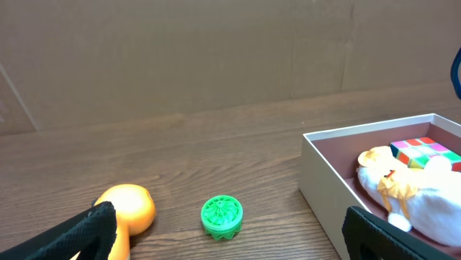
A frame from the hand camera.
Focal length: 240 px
the round green plastic spoked toy @ [221, 209] offset from fingertips along pointing direction:
14.5 cm
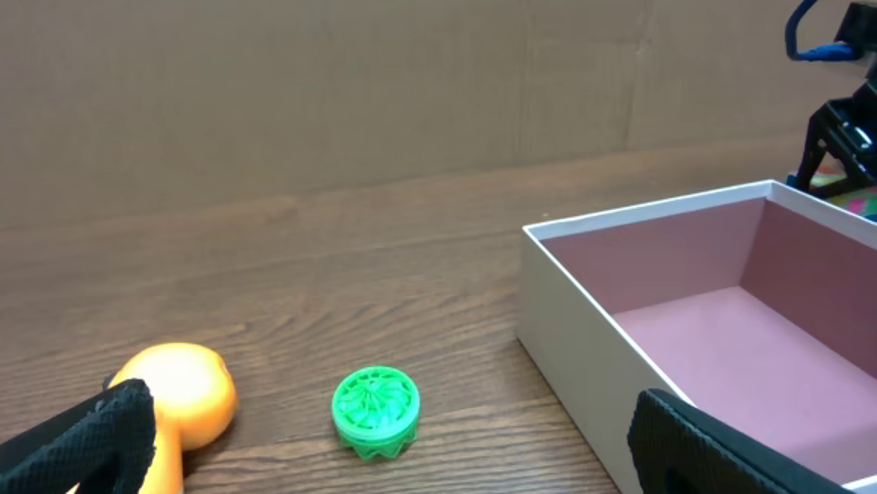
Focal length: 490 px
the box @ [701, 292] offset from fingertips along pointing direction:
24.3 cm
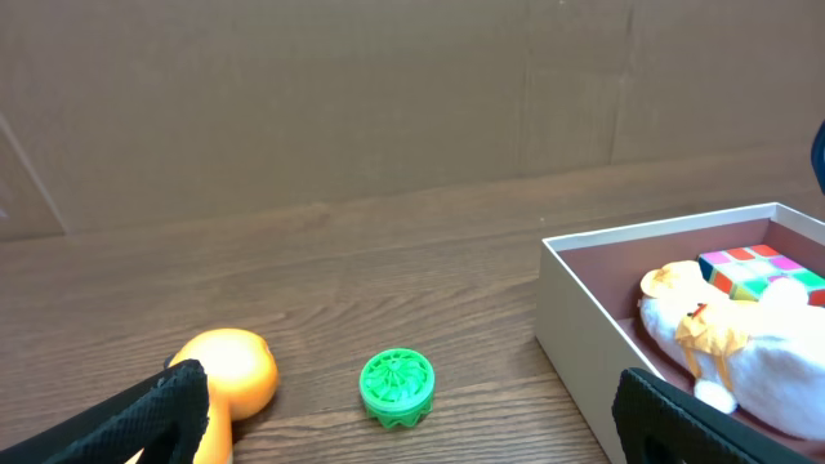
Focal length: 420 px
the colour cube @ [740, 270] offset from fingertips along pointing direction:
18.8 cm
